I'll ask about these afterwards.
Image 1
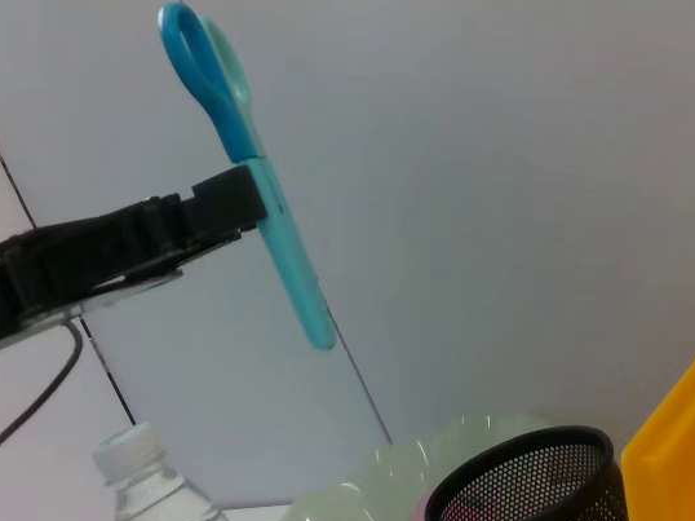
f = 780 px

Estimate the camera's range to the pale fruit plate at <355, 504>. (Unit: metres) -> ~0.566 metres
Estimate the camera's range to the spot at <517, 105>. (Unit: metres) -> ~0.459 metres
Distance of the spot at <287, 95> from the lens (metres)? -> ~0.578 metres
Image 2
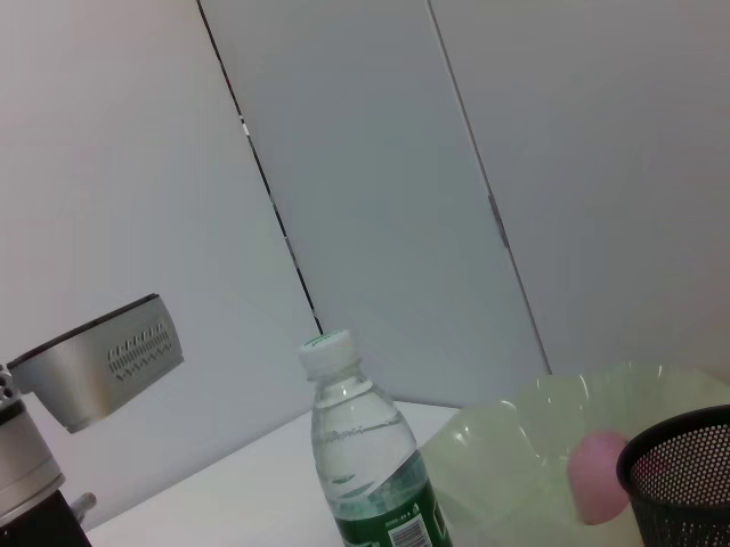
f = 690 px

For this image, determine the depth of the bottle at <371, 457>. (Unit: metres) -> ~0.382 metres
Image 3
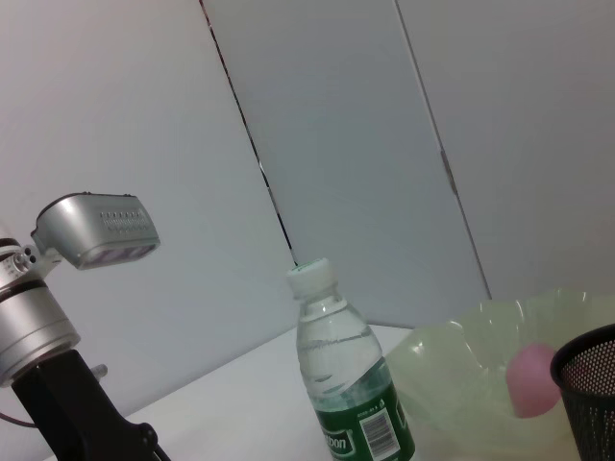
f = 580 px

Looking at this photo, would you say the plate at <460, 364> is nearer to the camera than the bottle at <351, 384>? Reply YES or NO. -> NO
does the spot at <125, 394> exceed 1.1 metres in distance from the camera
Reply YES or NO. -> NO
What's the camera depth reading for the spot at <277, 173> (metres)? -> ~0.903 metres
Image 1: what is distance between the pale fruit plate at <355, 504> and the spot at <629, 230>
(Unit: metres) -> ~0.276 metres
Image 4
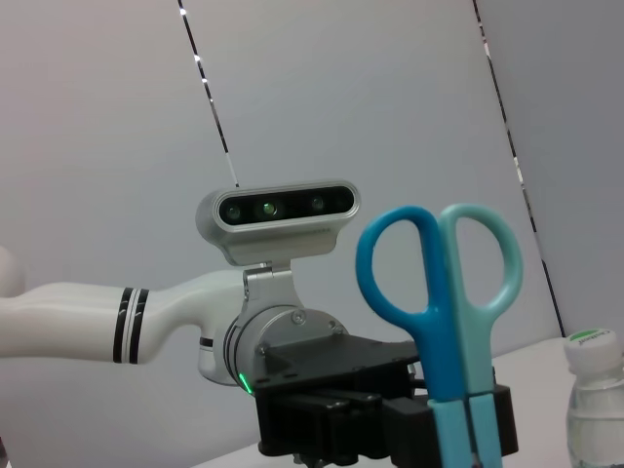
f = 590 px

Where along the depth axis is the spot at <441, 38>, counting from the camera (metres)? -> ~0.853 metres
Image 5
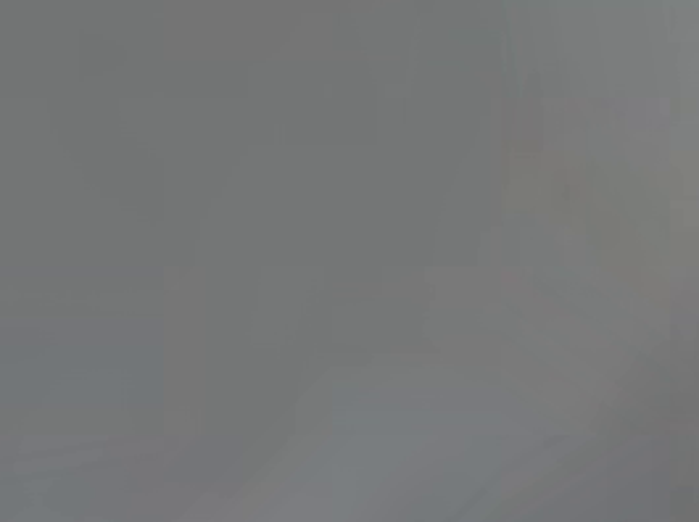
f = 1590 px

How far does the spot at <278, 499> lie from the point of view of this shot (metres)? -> ~0.202 metres
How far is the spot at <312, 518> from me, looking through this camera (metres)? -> ~0.201 metres
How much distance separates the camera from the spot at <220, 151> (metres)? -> ~0.207 metres
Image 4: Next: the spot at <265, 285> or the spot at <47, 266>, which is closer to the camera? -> the spot at <265, 285>
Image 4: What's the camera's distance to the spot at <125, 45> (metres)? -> ~0.792 metres
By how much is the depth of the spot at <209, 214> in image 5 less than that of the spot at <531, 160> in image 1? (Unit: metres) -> 0.259 metres
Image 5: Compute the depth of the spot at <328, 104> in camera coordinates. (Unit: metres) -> ~0.204 metres
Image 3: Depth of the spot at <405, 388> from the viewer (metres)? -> ~0.490 metres
